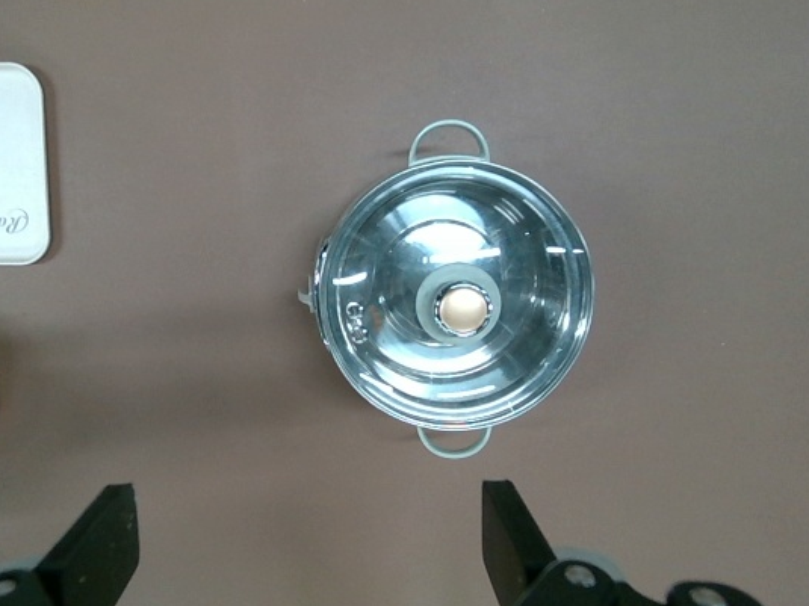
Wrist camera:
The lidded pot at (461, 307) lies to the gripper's right.
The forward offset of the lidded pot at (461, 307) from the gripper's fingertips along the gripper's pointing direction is 0.303 metres.
